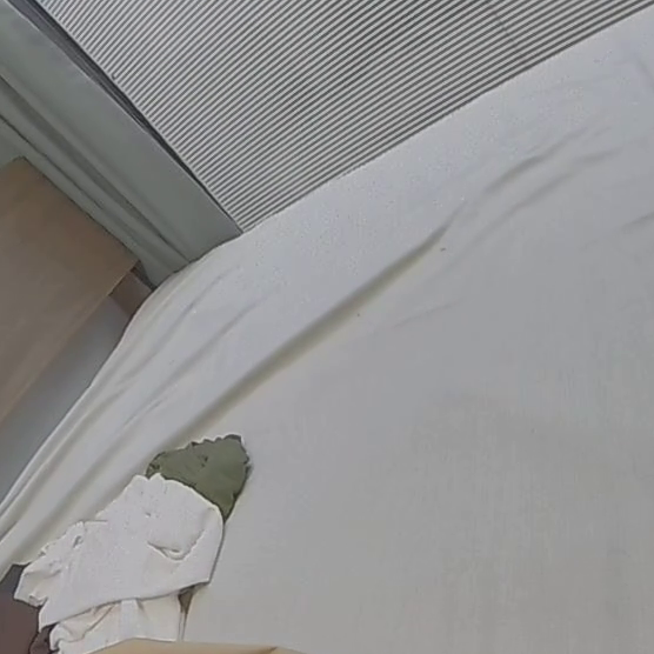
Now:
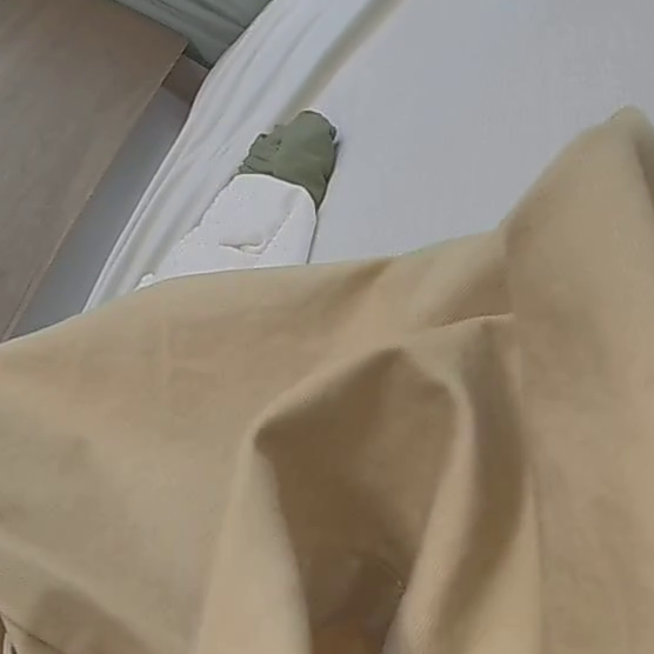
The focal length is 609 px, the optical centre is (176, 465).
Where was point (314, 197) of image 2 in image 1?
[223, 514]
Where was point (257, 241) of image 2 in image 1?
[177, 549]
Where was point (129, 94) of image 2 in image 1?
[78, 300]
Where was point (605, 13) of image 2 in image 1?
[446, 463]
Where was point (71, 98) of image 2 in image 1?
[26, 295]
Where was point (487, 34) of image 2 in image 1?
[370, 431]
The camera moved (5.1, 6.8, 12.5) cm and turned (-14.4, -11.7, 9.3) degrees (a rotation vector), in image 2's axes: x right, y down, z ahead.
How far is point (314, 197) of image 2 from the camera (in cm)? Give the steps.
Same point in image 1: (223, 514)
Lens distortion: too large to triangulate
Depth by eye ≈ 36.1 cm
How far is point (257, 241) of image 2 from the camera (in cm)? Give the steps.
Same point in image 1: (177, 549)
Lens distortion: too large to triangulate
Depth by eye ≈ 34.3 cm
